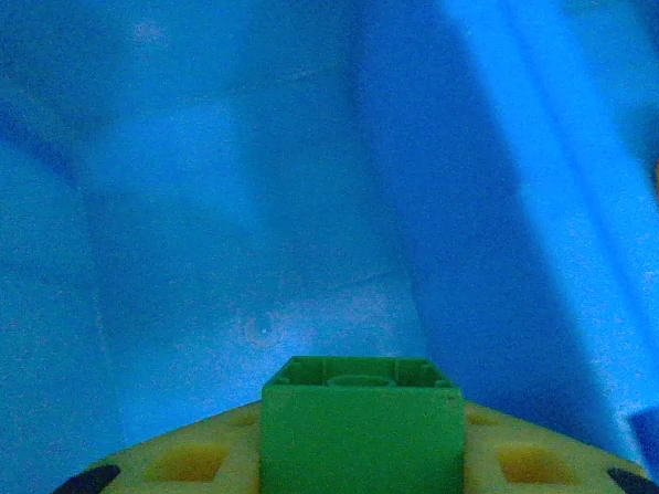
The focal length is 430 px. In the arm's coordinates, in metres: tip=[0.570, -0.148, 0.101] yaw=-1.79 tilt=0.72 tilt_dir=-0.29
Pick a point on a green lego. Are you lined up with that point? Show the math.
Green lego: pixel (361, 448)
Going straight down, the gripper lands at: (359, 422)
Gap right in the image ≈ -0.001 m
Gap up in the image ≈ -0.001 m
Image right, in the arm's axes = (cos(yaw), sin(yaw)) = (cos(-1.79), sin(-1.79)) = (-0.217, -0.976)
Image up, in the arm's axes = (-sin(yaw), cos(yaw)) = (0.976, -0.217)
Move = gap right × image right + gap up × image up = -0.001 × (-0.217, -0.976) + (-0.001) × (0.976, -0.217) = (-0.001, 0.001) m
New position = tip + move = (0.570, -0.148) + (-0.001, 0.001) = (0.569, -0.147) m
Length of the move = √((-0.001)² + 0.001²) = 0.001 m
Lined up (within 0.02 m)? 0.001 < 0.02, so yes
